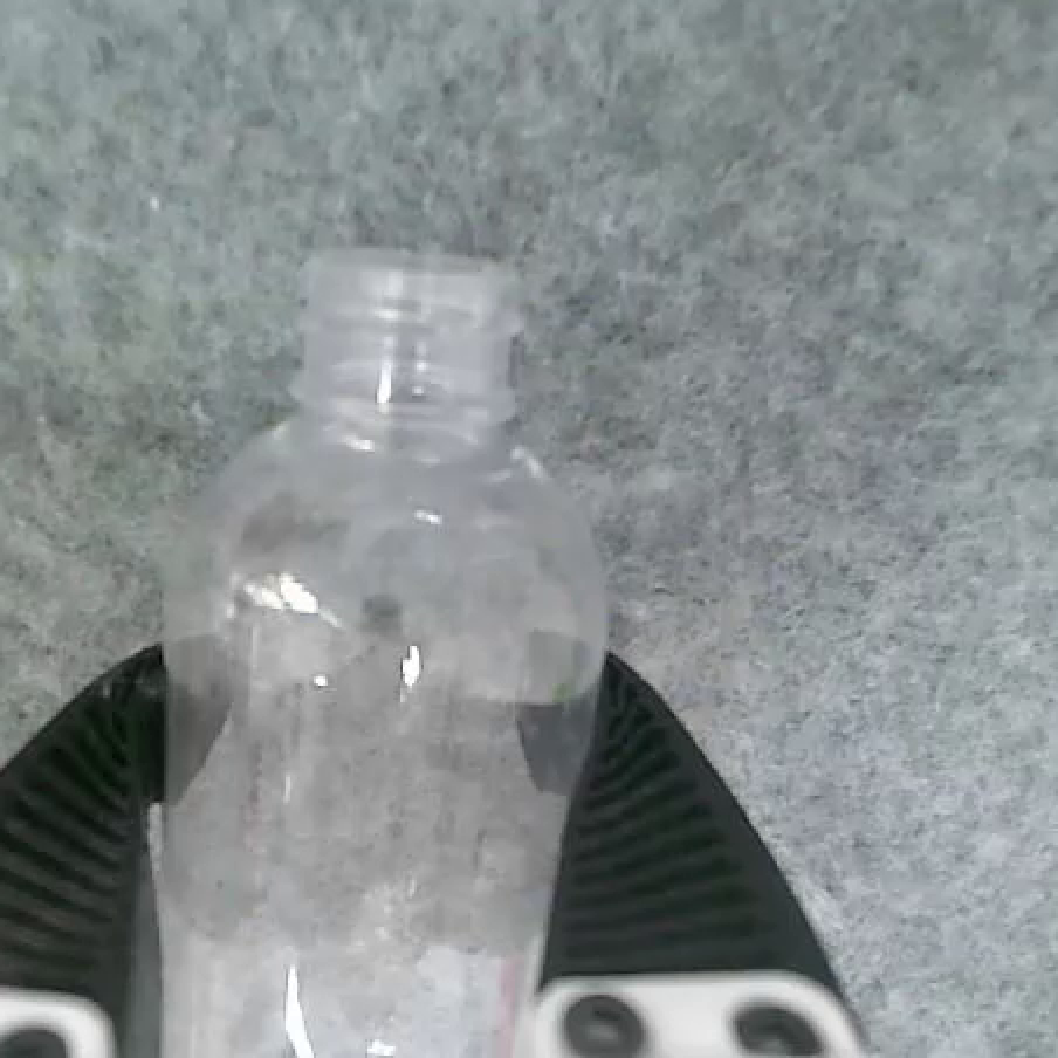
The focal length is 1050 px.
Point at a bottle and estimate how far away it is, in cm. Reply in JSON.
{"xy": [387, 612], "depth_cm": 12.5}
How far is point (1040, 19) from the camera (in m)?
0.119
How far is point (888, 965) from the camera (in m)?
0.167
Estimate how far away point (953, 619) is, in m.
0.147
